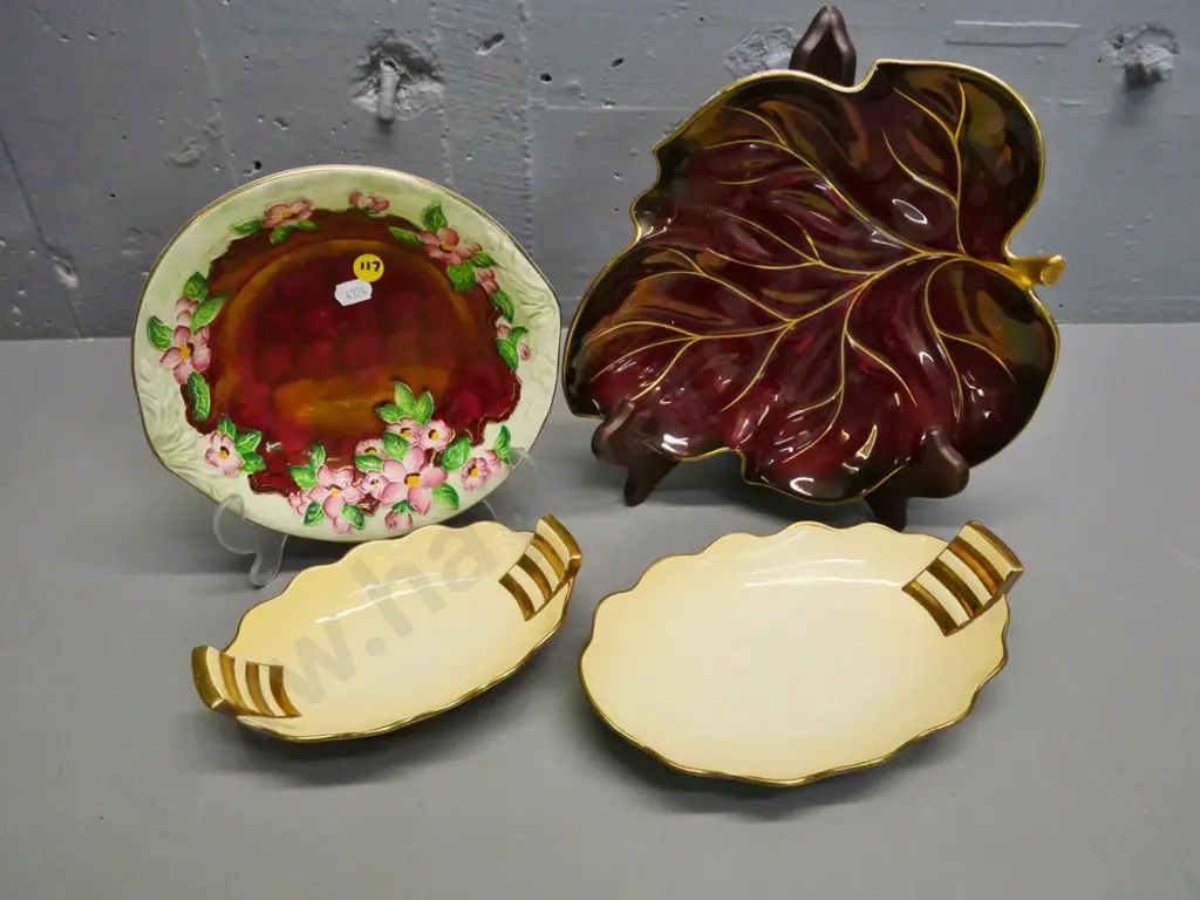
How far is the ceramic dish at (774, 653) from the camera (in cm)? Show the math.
Opposite edges: (579, 656), (1007, 653)
Physical size ≈ 24.6 cm
Size in the image = √((1007 − 579)² + (656 − 653)²) = 428 px
Focal length ≈ 830 px
Depth = focal length × physical size ÷ size in the image = 830 × 24.6 ÷ 428 = 47.7 cm
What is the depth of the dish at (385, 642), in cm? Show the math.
Opposite edges: (202, 702), (581, 552)
Physical size ≈ 21.4 cm
Size in the image = √((581 − 202)² + (702 − 552)²) = 408 px
Depth = focal length × physical size ÷ size in the image = 830 × 21.4 ÷ 408 = 43.5 cm
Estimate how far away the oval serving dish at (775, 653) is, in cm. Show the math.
Opposite edges: (579, 658), (1007, 658)
Physical size ≈ 24.6 cm
Size in the image = 1007 − 579 = 428 px
Depth = focal length × physical size ÷ size in the image = 830 × 24.6 ÷ 428 = 47.7 cm
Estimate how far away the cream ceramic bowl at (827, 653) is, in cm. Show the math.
Opposite edges: (580, 656), (1005, 653)
Physical size ≈ 24.4 cm
Size in the image = √((1005 − 580)² + (656 − 653)²) = 425 px
Depth = focal length × physical size ÷ size in the image = 830 × 24.4 ÷ 425 = 47.7 cm
